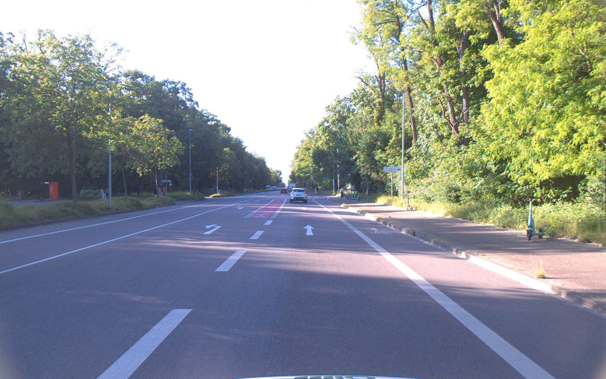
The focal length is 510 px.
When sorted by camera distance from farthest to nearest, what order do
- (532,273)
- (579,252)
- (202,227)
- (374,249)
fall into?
(202,227) → (374,249) → (579,252) → (532,273)

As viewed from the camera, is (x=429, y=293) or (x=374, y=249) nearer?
(x=429, y=293)

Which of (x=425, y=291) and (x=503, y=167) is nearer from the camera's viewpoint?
(x=425, y=291)

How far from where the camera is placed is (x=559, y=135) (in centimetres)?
1588

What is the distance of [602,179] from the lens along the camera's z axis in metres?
14.2

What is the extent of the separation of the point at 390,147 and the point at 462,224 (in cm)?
3473

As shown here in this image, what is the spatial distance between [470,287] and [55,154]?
26.0m

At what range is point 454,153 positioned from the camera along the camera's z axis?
103 ft

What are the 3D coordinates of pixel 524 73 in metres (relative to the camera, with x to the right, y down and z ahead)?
(6.80, -3.37, 15.98)

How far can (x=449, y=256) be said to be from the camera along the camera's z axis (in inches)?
481

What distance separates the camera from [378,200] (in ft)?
156

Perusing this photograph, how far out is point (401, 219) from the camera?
80.2ft

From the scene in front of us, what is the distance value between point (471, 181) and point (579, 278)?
20.4m

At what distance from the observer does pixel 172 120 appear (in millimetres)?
69326

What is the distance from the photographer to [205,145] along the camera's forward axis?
65302 mm

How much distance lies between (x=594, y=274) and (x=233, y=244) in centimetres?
863

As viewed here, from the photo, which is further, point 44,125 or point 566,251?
point 44,125

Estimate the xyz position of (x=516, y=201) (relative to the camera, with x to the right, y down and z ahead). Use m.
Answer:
(9.28, 0.62, 22.68)

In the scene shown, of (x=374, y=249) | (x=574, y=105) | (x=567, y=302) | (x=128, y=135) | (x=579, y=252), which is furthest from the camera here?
(x=128, y=135)

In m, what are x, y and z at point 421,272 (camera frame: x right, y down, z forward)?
(2.15, 1.55, 9.64)

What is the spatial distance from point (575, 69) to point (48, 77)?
2526 centimetres

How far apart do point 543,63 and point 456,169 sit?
43.8ft

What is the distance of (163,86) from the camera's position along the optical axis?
7814 centimetres
